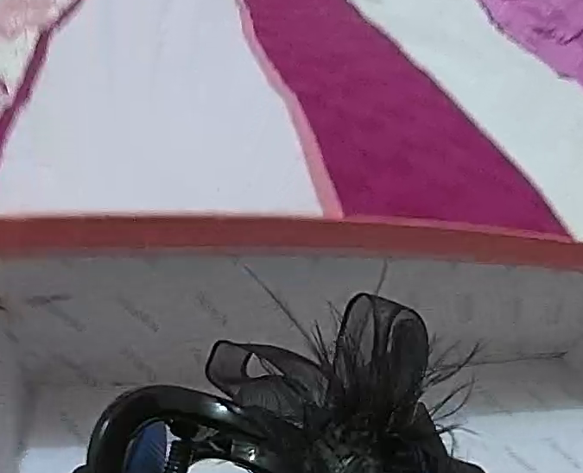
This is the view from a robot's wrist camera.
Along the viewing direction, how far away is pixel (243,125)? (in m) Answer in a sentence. The distance between the lens and pixel (243,125) is 0.368 m.
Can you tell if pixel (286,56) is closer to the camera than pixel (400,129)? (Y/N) N.
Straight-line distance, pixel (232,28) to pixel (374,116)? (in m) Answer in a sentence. The segment joining pixel (232,28) and pixel (374,116) has a length of 0.215 m.
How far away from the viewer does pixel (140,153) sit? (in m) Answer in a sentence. The camera sees pixel (140,153) at a depth of 0.320 m.
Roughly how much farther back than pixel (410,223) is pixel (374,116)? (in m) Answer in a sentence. Relative to the camera, pixel (374,116) is deeper than pixel (410,223) by 0.248 m.
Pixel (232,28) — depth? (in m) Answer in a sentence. The range from the camera to pixel (232,28) is 0.537 m.
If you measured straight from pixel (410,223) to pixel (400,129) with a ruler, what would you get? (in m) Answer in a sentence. The direct distance between pixel (410,223) and pixel (400,129) works out to 0.257 m.
